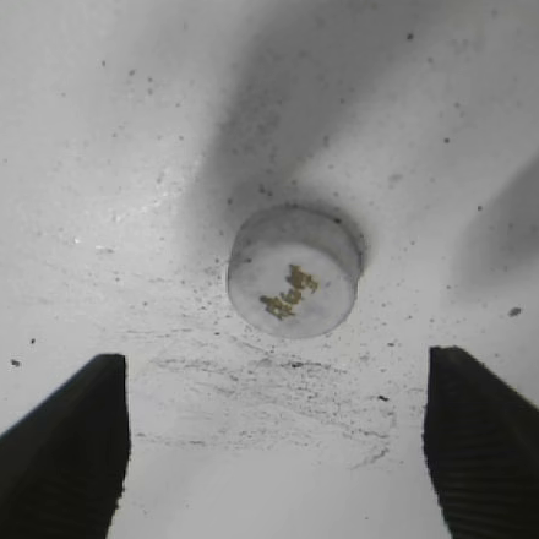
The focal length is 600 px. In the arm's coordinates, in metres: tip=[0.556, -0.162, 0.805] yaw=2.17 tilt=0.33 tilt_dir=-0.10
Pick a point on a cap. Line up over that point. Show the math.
Cap: at (294, 273)
Where the gripper would land: (296, 330)
Gap right in the picture ≈ -0.001 m
Gap up in the picture ≈ 0.016 m
Picture right, in the arm's axes = (cos(yaw), sin(yaw)) = (cos(2.17), sin(2.17)) = (-0.564, 0.826)
Picture up, in the arm's axes = (-sin(yaw), cos(yaw)) = (-0.826, -0.564)
Move = gap right × picture right + gap up × picture up = -0.001 × (-0.564, 0.826) + 0.016 × (-0.826, -0.564) = (-0.013, -0.010) m
Target = tip + move = (0.556, -0.162) + (-0.013, -0.010) = (0.543, -0.172) m
Length of the move = √((-0.013)² + (-0.010)²) = 0.016 m
Lined up already (within 0.02 m)? 0.016 < 0.02, so yes
